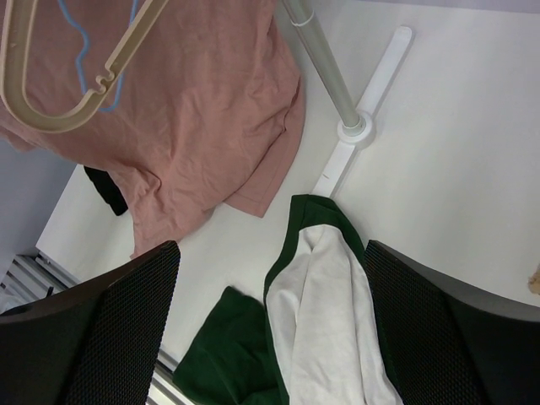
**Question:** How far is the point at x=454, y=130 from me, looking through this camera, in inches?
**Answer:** 18.8 inches

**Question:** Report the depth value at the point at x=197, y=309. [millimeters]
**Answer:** 560 millimeters

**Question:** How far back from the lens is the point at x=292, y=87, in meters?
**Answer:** 0.549 meters

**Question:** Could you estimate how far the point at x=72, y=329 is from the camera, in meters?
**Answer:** 0.072 meters

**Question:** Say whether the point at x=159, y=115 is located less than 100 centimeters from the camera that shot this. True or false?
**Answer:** true

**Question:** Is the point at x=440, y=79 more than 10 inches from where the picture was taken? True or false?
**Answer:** true

